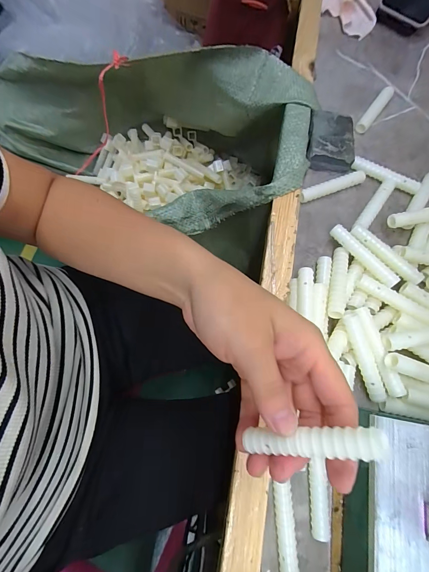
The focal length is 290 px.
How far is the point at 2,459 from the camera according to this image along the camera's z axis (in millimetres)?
207

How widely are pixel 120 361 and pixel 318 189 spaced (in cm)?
33.9

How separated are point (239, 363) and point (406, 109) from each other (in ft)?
1.40

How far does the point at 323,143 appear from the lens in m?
0.33

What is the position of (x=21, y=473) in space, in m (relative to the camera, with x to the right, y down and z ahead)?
(-0.151, 0.146, 0.226)

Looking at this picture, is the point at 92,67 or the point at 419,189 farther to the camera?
the point at 92,67

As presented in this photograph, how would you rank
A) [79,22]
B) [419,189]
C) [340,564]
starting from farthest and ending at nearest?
[79,22]
[419,189]
[340,564]

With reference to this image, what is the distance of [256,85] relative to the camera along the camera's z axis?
1.218 feet

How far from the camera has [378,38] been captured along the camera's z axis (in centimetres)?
42.3

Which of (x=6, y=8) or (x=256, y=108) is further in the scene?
(x=6, y=8)

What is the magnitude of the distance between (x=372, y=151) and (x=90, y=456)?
1.607ft

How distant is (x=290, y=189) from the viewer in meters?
0.31

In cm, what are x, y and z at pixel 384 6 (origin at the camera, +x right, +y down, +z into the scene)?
(24.1, -39.7, 41.1)

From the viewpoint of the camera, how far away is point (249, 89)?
1.233 ft

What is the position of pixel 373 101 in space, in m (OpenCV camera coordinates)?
(0.206, -0.239, 0.374)

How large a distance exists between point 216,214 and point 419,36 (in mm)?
402

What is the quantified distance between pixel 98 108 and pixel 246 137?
0.33 m

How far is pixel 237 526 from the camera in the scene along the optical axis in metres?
0.22

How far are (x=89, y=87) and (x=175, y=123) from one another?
0.18 meters

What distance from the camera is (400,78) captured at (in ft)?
1.30

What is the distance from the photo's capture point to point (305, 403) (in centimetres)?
18.2

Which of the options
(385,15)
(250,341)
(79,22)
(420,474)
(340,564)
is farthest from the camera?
(79,22)

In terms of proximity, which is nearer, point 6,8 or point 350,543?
point 350,543
